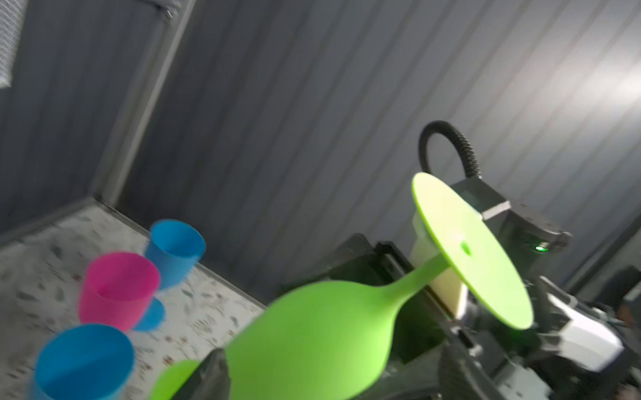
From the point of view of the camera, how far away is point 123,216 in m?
0.759

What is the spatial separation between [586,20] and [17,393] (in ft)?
3.330

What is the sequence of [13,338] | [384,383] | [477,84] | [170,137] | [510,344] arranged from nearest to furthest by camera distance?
[384,383] < [510,344] < [13,338] < [477,84] < [170,137]

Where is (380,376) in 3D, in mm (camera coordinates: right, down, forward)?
(33, 89, 181)

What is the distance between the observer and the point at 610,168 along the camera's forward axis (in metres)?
0.626

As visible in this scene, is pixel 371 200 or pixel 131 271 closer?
pixel 131 271

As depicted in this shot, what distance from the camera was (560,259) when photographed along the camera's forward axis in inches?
27.67

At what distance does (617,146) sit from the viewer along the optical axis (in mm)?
611

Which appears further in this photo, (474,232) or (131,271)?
(131,271)

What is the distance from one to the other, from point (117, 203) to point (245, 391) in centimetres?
79.1

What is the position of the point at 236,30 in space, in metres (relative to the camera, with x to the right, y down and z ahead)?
(-0.168, -0.322, 0.649)

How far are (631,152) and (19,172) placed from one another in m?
1.116

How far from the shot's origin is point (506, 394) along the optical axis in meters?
0.479

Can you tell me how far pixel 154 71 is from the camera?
68.8 cm

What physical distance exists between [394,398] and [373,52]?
0.583 m

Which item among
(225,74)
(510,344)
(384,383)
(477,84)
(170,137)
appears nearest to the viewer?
(384,383)

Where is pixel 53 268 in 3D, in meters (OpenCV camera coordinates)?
(-0.454, 0.106, 0.584)

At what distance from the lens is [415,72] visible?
2.043 feet

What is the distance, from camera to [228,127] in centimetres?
71.5

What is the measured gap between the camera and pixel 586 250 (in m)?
0.687

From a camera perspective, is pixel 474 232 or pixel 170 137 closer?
pixel 474 232

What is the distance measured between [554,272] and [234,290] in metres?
0.719

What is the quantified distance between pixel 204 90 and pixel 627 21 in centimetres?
81.7
